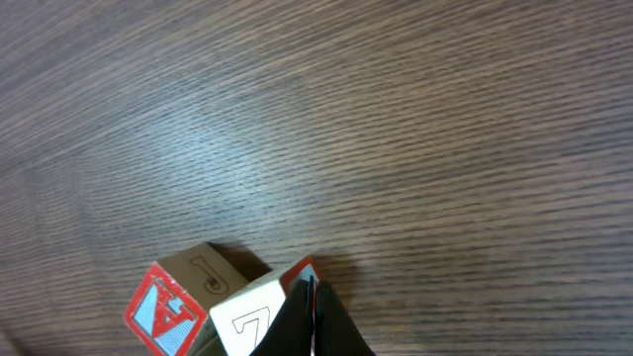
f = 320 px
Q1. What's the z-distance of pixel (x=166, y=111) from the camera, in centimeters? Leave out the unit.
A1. 14.9

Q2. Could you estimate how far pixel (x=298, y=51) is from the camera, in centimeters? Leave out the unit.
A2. 12.7

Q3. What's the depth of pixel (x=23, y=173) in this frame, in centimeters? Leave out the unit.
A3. 18.4

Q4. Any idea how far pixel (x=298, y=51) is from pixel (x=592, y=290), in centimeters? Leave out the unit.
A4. 12.9

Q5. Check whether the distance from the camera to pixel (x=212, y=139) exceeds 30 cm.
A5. no

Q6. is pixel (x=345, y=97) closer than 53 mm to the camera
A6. no

